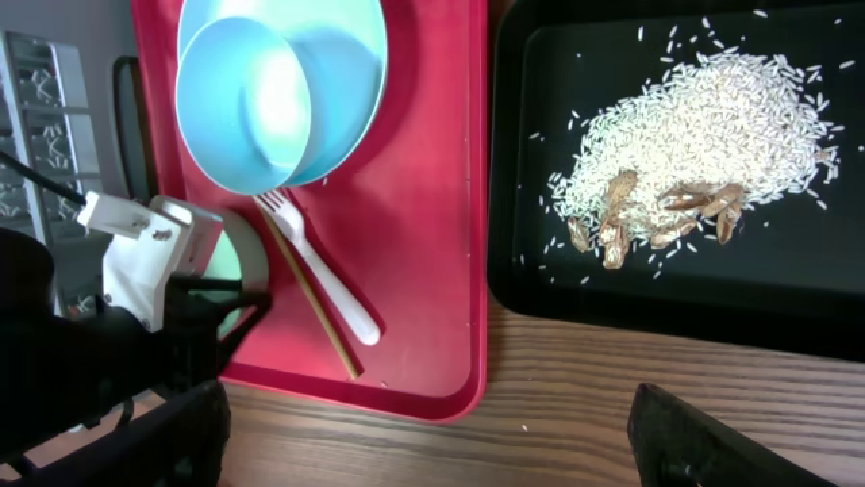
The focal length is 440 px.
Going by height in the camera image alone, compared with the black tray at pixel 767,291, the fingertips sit lower.
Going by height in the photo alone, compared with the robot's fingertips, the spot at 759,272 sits higher.
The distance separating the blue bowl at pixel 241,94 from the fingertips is 13 inches.
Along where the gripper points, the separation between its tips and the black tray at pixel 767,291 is 6 inches.
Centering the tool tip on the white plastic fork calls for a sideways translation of 5 inches to the left.
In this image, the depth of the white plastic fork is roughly 14 inches.
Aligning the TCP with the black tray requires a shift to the right.
